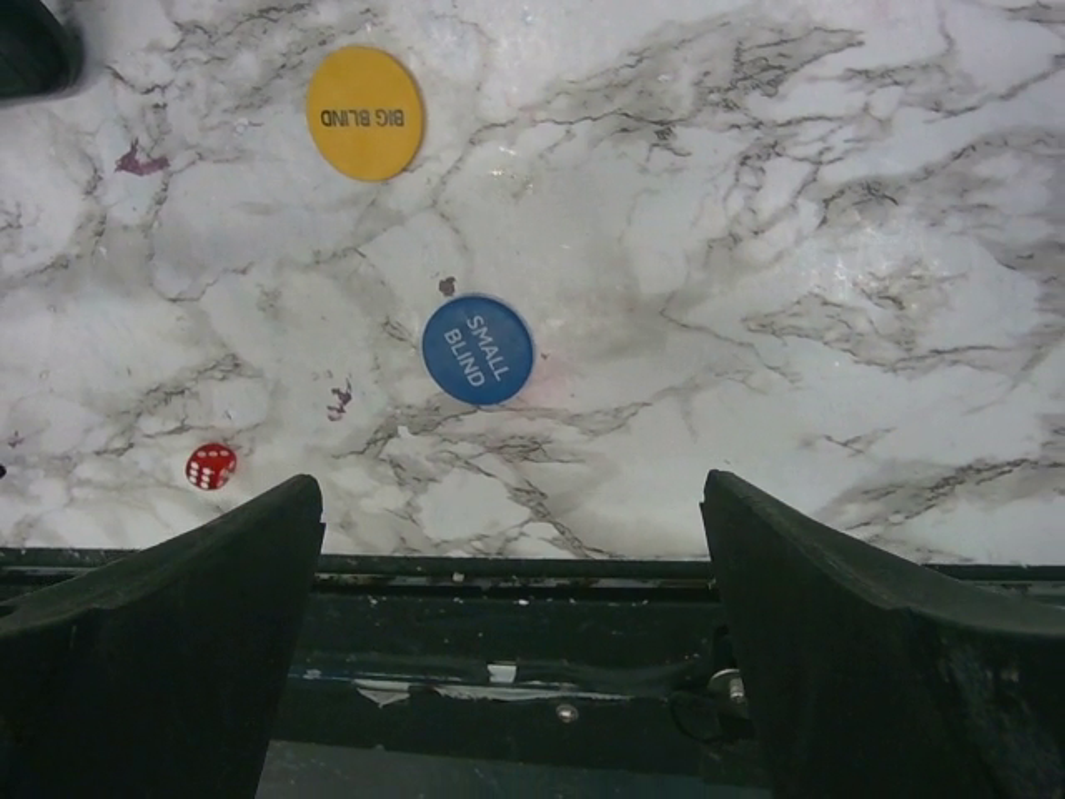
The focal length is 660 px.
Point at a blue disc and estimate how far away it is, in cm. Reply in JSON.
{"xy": [476, 350], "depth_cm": 28.0}
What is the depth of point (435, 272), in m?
0.274
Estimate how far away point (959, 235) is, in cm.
22.5
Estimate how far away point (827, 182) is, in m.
0.227
